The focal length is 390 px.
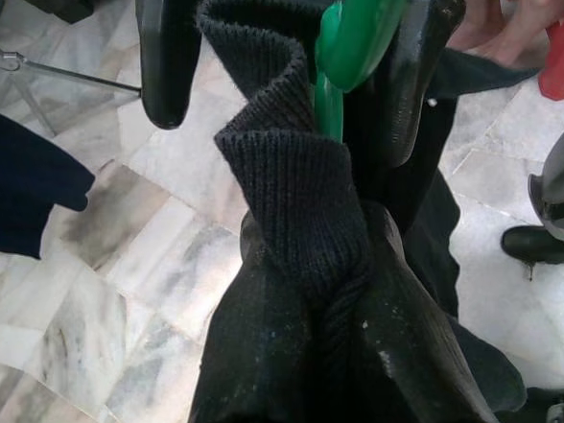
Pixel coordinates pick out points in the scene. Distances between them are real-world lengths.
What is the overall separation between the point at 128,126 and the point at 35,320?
608mm

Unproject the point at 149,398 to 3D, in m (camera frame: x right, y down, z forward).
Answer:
(-0.303, 0.428, 0.888)

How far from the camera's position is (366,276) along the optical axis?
61 mm

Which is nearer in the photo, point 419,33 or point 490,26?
point 419,33

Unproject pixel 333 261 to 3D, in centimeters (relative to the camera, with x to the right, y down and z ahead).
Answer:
(0.8, 0.8, 6.1)

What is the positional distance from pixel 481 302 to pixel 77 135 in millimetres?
1222

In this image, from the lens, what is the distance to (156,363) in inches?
35.69

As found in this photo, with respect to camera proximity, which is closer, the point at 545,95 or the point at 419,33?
the point at 419,33

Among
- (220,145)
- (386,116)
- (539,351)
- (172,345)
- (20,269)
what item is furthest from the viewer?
(20,269)

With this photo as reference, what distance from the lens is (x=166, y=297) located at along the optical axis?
3.104 ft

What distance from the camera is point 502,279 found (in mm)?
699

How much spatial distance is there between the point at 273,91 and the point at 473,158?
0.826 meters

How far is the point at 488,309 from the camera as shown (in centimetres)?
69.3

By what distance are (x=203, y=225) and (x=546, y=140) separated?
76.4 centimetres

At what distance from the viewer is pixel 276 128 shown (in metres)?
0.060

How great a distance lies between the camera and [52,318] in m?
1.058

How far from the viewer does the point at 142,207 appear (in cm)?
105.1
